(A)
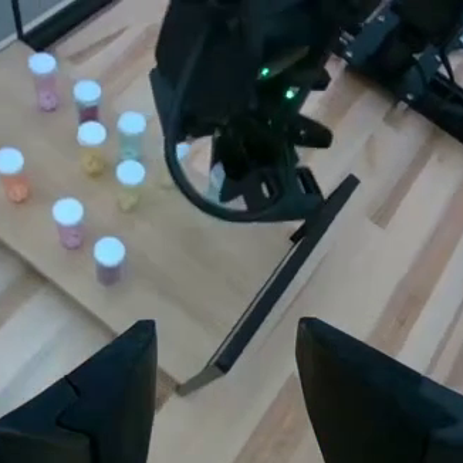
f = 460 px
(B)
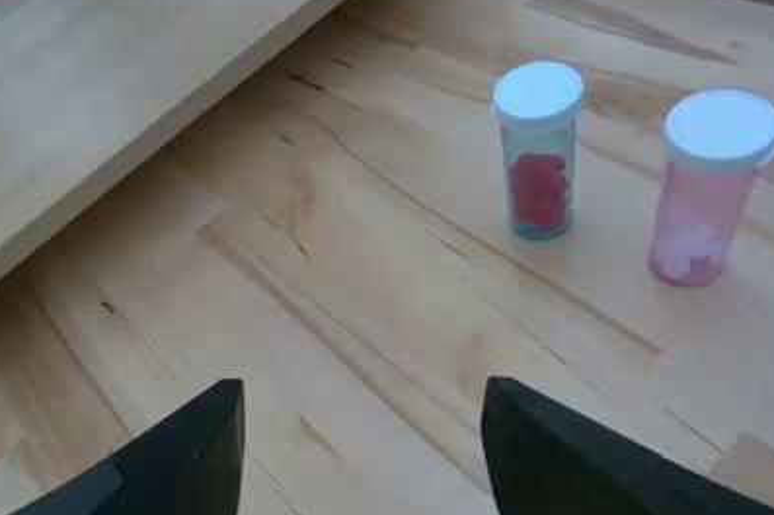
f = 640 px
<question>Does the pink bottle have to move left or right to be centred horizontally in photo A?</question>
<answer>right</answer>
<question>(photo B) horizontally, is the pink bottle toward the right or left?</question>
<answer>right</answer>
